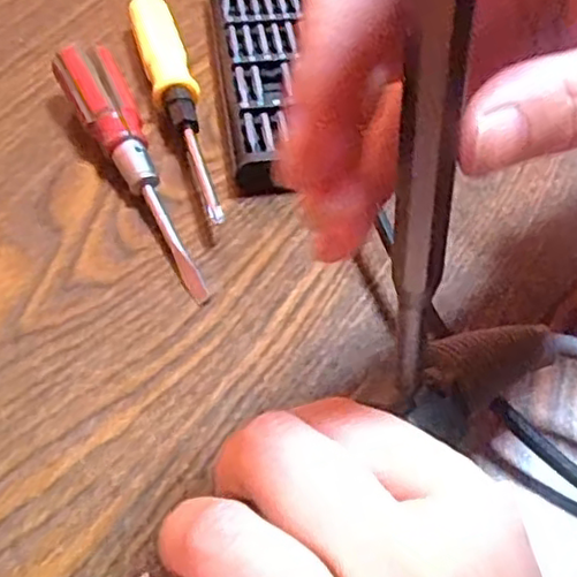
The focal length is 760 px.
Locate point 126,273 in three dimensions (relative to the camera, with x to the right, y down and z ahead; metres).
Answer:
(-0.059, -0.006, 0.281)

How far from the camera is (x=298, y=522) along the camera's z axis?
5.53 inches

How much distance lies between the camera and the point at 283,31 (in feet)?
1.193

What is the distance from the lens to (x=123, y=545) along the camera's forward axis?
0.216 meters

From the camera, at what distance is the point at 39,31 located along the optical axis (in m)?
0.385

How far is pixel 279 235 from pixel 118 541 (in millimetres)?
127

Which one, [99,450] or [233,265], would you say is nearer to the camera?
[99,450]

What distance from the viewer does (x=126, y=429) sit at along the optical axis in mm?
239

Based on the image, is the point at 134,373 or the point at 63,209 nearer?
the point at 134,373

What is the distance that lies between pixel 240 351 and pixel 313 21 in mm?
153

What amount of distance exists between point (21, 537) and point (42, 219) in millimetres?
127

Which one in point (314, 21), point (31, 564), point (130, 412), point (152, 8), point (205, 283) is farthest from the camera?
point (152, 8)

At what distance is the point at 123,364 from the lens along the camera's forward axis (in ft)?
0.836

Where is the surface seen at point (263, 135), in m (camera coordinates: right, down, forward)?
(-0.011, -0.064, 0.315)

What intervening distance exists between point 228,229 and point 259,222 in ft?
0.042

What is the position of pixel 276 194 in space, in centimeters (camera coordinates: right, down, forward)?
(-0.5, -3.9, 30.9)

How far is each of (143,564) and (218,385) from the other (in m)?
0.060

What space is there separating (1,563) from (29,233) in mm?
127

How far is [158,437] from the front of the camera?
9.37 inches

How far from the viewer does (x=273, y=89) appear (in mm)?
338

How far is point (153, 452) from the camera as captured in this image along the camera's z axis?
0.235 m

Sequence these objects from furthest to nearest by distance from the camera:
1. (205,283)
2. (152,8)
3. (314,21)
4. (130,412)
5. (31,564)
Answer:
(152,8)
(205,283)
(130,412)
(31,564)
(314,21)

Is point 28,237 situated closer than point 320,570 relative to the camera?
No
